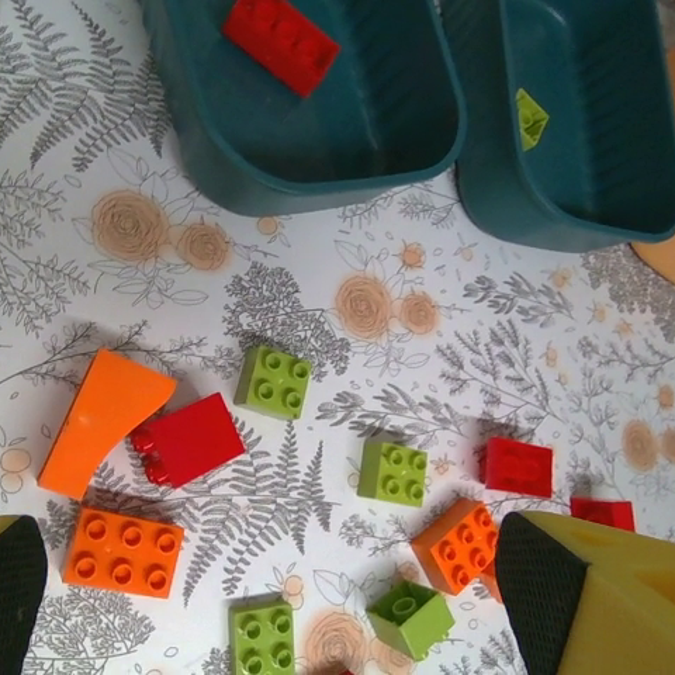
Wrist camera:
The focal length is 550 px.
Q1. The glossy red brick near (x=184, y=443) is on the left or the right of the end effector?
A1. left

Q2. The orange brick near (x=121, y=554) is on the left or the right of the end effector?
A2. left

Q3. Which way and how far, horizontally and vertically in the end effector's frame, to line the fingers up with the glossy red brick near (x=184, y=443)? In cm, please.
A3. 3.6 cm to the left, 8.0 cm down

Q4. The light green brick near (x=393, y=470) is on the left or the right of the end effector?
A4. right

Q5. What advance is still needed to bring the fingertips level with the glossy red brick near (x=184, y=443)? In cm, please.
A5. around 13.5 cm

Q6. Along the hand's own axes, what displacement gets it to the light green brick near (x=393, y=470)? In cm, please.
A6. 7.2 cm to the right, 12.7 cm down, 17.3 cm forward

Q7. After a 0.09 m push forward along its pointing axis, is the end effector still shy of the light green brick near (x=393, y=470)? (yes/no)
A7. yes

